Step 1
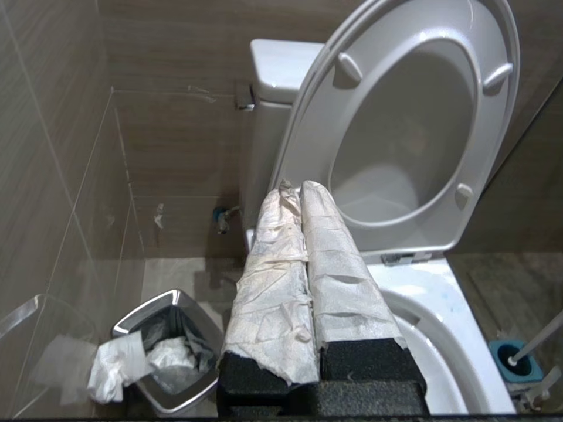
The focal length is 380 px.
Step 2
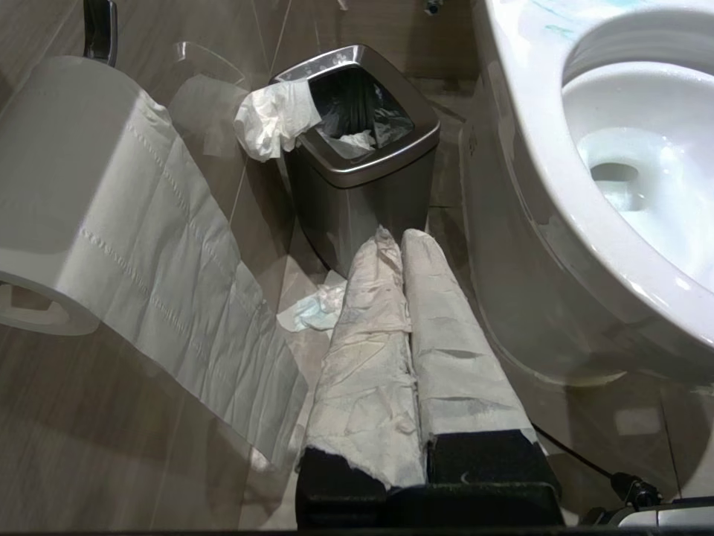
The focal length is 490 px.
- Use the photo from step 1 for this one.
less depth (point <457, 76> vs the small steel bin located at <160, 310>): point <457, 76>
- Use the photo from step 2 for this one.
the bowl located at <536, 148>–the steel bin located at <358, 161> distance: 228 mm
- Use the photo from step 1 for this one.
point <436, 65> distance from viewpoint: 515 mm
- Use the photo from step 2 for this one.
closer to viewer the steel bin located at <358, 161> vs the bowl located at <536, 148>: the bowl
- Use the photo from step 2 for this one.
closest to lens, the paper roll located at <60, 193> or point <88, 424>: the paper roll located at <60, 193>
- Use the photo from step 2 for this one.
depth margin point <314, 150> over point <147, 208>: 401 mm
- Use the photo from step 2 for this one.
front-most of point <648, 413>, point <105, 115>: point <105, 115>
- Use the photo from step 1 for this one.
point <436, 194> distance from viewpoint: 677 mm
